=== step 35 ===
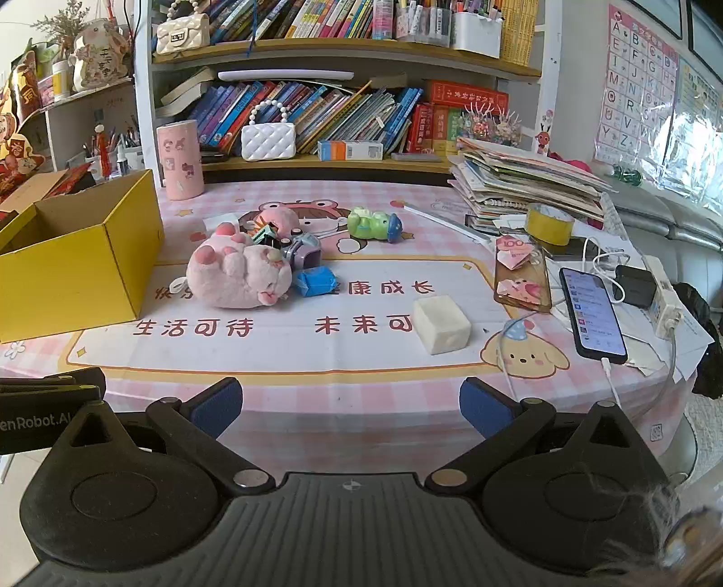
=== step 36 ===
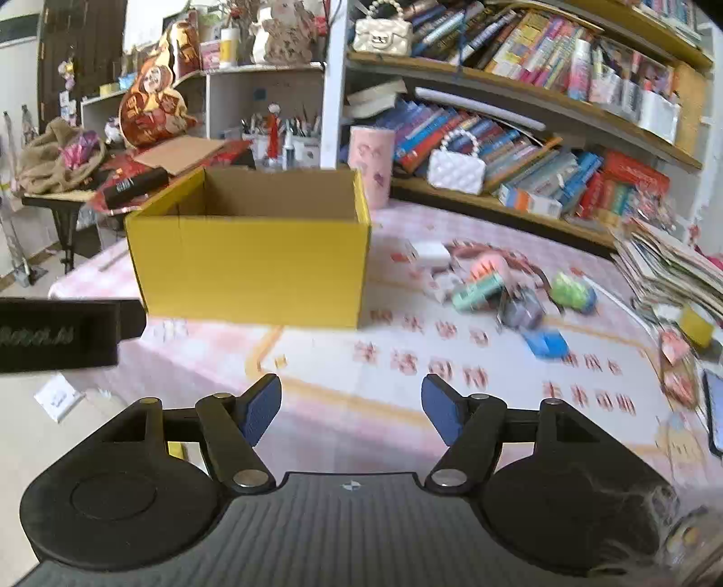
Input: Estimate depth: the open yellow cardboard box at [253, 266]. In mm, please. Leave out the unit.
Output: 306
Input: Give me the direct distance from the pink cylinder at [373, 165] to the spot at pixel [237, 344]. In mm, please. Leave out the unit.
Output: 458
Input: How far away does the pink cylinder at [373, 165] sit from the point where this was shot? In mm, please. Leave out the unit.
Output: 621
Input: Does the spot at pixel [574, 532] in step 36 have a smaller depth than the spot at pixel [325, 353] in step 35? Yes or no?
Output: Yes.
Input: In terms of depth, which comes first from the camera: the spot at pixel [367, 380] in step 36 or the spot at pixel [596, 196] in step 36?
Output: spot at pixel [367, 380] in step 36
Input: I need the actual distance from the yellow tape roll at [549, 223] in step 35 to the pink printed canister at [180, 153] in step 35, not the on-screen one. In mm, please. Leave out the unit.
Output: 700
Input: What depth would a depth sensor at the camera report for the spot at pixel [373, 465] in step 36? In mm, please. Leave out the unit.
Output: 236
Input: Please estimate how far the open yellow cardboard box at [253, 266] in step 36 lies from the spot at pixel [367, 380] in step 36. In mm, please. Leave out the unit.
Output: 149
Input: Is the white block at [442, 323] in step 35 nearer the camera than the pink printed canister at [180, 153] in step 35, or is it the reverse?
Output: white block
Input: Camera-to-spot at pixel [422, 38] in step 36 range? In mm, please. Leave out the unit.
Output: 581
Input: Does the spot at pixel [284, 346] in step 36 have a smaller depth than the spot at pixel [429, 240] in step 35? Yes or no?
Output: Yes.
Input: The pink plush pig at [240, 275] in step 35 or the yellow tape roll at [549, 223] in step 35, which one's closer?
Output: pink plush pig
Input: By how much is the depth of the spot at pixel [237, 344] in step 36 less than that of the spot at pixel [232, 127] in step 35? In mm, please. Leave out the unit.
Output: 400
